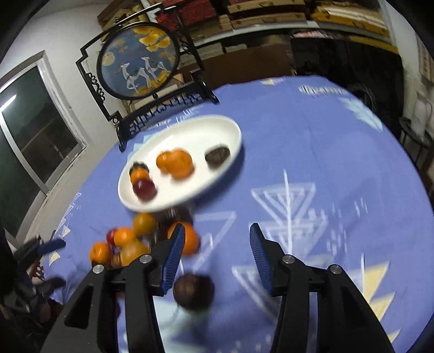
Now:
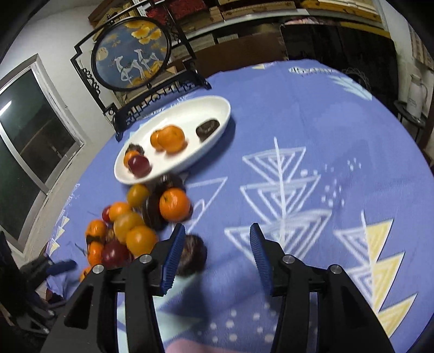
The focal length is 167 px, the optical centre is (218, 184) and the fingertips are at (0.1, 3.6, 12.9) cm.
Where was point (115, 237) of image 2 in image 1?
[121, 265]
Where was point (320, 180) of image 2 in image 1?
[326, 224]
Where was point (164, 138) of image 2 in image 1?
[172, 163]
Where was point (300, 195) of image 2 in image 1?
[306, 237]
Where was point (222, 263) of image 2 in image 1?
[229, 301]
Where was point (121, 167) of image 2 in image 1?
[125, 186]
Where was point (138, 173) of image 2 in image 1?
[143, 196]
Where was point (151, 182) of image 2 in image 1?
[158, 213]
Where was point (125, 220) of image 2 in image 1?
[132, 252]
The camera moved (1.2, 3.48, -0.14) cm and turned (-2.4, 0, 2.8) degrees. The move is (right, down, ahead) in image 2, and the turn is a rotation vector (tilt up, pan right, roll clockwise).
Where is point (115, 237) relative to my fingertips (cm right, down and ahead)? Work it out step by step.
Same point in image 1: (121, 265)
Lens distortion: too large to triangulate
Depth by eye ≈ 18.2 cm
Right of the camera ≈ -13.5 cm
Down from the camera ≈ 6.9 cm
Offset = (right, down, depth) − fingertips = (-13.5, 6.9, 18.2) − (0.1, 3.6, 12.9) = (-13.6, 3.3, 5.3) cm
Is that point where the fingertips would close? no
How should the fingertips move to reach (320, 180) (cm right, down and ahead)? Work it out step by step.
Same point in image 1: (326, 224)
Lens distortion: too large to triangulate
Depth by eye ≈ 15.4 cm
Right of the camera ≈ 10.9 cm
Down from the camera ≈ -0.5 cm
Offset = (right, down, depth) − fingertips = (10.9, -0.5, 15.4) − (0.1, 3.6, 12.9) = (10.8, -4.1, 2.5) cm
Is that point where the fingertips would close? no
